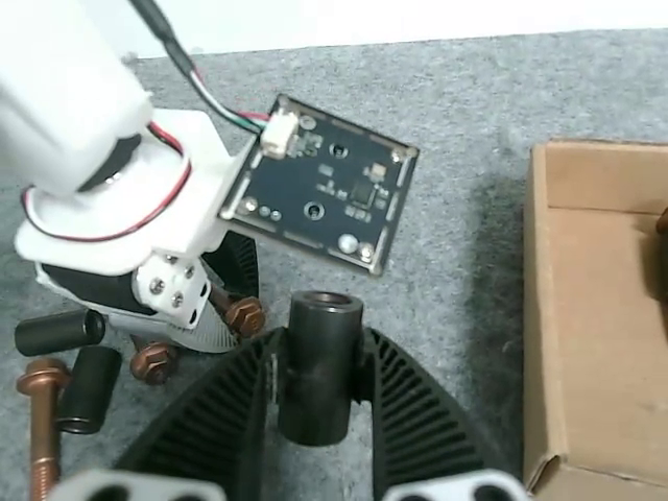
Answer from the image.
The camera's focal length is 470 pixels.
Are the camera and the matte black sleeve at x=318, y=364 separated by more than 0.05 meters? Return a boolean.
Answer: True
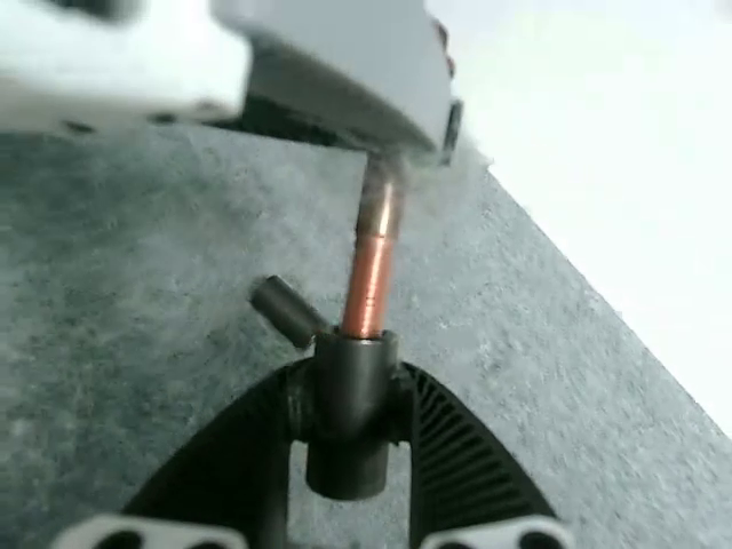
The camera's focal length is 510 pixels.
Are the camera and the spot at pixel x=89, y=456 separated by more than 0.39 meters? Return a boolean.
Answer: False
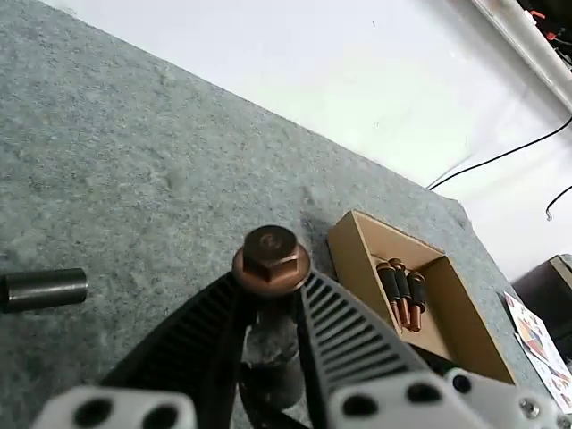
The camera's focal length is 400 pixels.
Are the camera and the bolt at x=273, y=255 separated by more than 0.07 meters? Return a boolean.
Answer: True
